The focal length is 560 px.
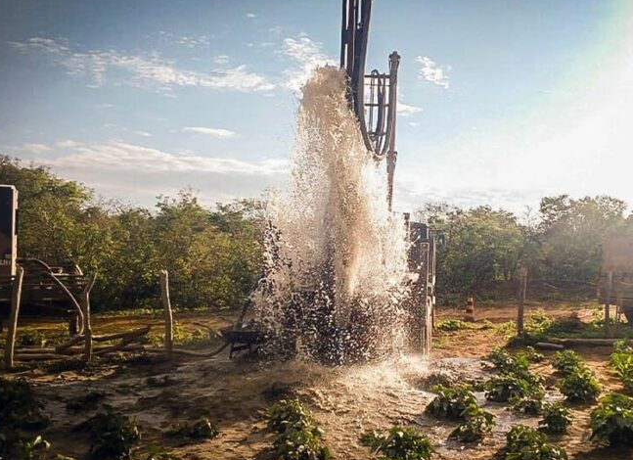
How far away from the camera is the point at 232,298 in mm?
22768

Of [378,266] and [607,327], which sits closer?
[378,266]

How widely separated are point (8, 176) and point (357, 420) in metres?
26.3

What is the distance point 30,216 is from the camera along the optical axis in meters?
21.0

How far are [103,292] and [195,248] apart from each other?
4020mm

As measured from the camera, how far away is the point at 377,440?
6.61m

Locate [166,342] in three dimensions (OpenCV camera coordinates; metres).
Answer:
(-3.28, 2.45, 12.18)

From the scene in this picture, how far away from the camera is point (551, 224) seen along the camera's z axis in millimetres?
32167

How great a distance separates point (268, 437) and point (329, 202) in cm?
520

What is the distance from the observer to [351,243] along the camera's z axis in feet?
37.2

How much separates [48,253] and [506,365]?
1670 cm

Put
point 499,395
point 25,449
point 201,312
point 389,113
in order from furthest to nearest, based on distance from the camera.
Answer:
point 201,312
point 389,113
point 499,395
point 25,449

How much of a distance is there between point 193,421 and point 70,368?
4564mm

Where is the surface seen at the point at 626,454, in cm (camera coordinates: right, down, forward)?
(375, 272, 673)

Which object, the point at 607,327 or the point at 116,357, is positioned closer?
the point at 116,357

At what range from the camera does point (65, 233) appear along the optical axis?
20633 mm

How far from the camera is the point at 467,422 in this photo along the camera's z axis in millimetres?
7463

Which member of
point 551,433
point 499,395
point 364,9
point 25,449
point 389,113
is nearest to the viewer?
point 25,449

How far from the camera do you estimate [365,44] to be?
11.1 m

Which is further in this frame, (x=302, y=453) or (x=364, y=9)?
(x=364, y=9)

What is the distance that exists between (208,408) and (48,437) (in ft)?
7.35

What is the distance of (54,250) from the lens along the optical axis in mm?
20556

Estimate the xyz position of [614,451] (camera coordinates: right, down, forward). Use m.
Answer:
(3.68, 2.73, 6.86)
